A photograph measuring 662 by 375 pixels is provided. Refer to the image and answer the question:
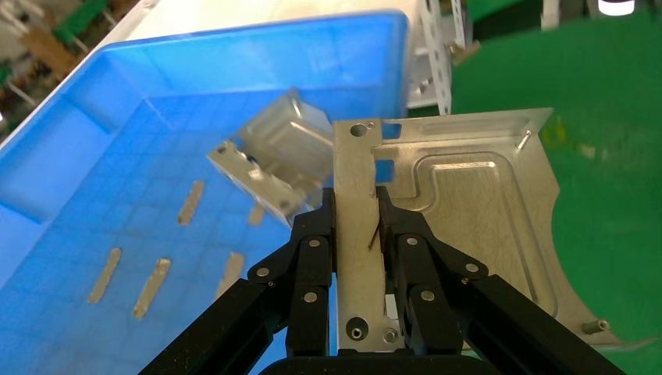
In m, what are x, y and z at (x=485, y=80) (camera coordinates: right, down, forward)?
(0.312, -0.226, 0.683)

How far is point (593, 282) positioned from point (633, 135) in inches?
9.52

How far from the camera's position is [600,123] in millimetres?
526

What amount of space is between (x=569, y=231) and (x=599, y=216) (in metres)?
0.040

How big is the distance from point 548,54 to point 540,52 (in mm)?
15

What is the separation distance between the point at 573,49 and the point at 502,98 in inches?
6.21

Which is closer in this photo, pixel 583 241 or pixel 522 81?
pixel 583 241

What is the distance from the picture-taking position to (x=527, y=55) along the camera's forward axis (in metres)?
0.671

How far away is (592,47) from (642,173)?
0.297 meters

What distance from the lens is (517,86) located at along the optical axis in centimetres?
64.6

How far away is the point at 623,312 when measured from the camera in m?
0.386

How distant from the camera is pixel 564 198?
0.486 m

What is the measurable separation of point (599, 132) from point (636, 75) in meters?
0.135

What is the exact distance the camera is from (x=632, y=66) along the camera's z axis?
0.565 meters

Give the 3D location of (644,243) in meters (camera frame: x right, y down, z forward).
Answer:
(0.383, 0.063, 0.413)

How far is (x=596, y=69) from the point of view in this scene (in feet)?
1.926

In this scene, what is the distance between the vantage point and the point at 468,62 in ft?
2.452

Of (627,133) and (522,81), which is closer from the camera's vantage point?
(627,133)

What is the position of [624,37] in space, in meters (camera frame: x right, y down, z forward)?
(0.533, -0.282, 0.615)

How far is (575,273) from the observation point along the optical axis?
427mm
